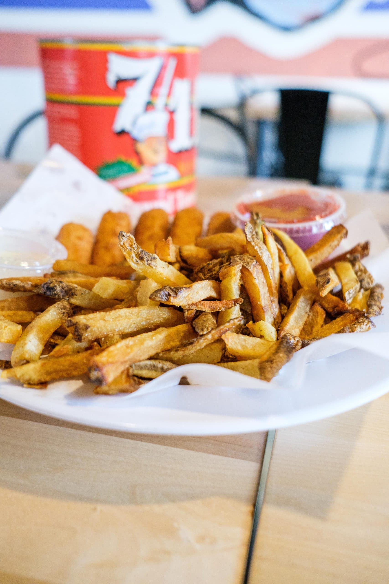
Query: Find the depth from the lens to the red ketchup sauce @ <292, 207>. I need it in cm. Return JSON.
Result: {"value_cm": 48.4}
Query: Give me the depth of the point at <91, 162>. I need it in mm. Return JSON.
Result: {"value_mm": 514}
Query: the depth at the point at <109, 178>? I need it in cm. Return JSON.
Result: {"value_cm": 51.9}
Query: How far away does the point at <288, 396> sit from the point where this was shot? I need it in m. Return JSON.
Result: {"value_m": 0.301}
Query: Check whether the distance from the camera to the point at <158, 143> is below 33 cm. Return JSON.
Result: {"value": false}
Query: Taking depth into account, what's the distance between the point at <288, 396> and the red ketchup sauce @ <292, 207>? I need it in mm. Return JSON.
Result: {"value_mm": 217}
